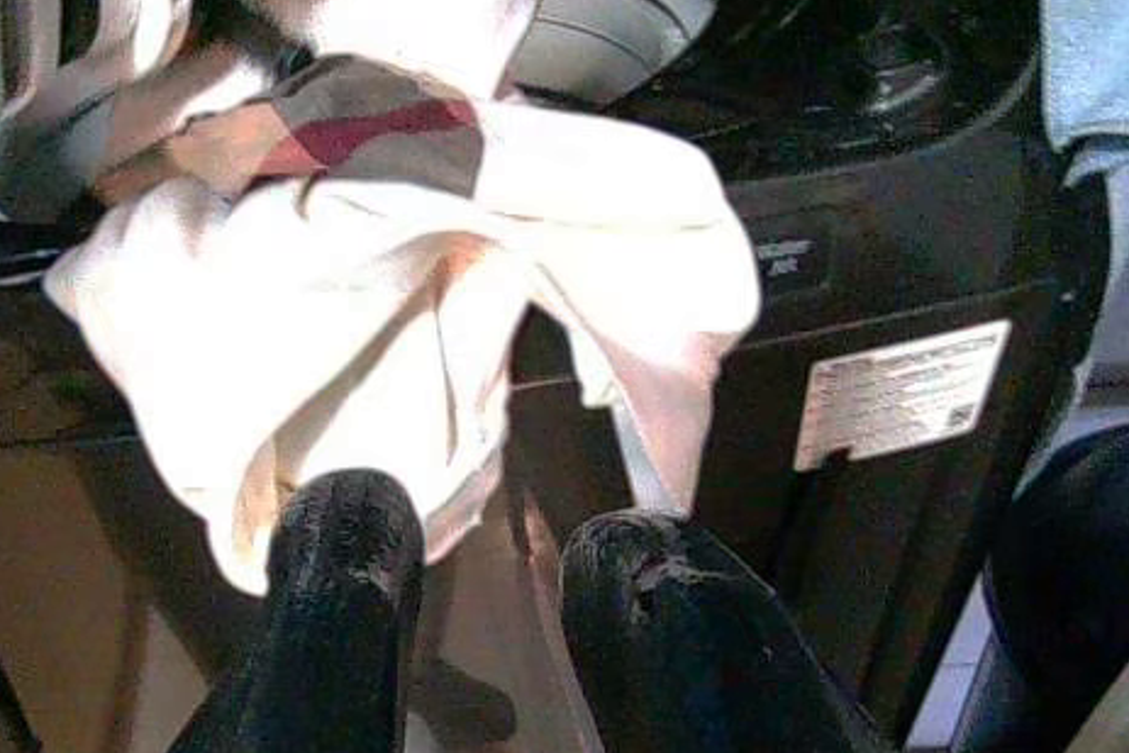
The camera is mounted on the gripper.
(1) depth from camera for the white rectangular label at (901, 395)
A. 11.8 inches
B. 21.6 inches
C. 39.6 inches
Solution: A
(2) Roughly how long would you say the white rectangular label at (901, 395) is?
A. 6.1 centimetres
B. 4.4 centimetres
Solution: A
